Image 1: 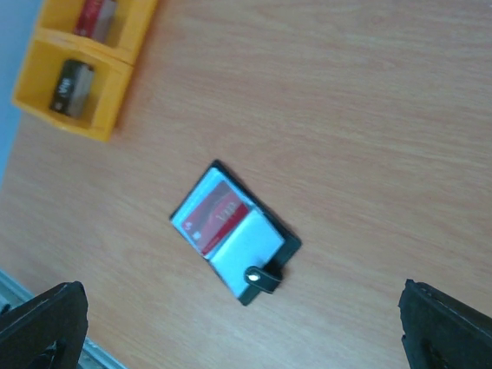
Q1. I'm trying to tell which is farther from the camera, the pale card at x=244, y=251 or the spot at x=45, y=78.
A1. The spot at x=45, y=78

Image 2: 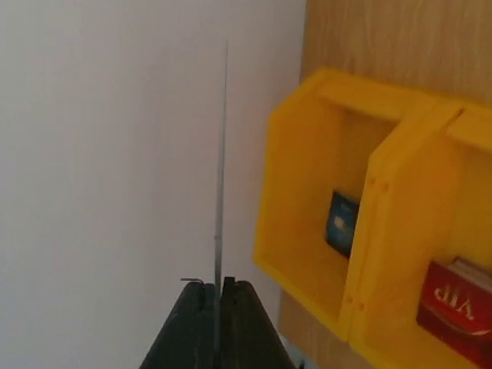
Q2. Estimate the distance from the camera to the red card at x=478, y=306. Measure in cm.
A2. 33 cm

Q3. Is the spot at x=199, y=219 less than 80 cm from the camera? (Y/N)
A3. Y

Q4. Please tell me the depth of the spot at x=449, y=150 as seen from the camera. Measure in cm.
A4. 32 cm

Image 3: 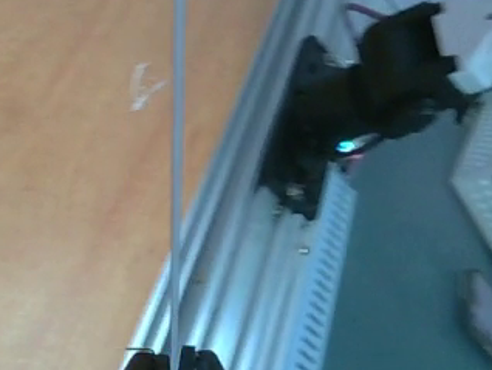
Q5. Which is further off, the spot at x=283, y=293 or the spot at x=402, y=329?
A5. The spot at x=402, y=329

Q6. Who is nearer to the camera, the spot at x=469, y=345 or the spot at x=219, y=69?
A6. The spot at x=219, y=69

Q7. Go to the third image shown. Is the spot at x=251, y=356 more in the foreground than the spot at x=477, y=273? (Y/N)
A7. Y

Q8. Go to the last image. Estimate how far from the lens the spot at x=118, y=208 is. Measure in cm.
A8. 39 cm

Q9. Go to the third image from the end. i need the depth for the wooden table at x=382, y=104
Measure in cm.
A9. 37 cm

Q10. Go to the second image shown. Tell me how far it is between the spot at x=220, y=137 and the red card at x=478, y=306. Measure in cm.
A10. 24 cm

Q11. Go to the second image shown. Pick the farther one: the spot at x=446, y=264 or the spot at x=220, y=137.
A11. The spot at x=220, y=137

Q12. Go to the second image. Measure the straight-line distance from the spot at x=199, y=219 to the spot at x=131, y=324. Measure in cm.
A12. 12 cm

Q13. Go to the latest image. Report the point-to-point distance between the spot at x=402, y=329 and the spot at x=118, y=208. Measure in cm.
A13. 34 cm

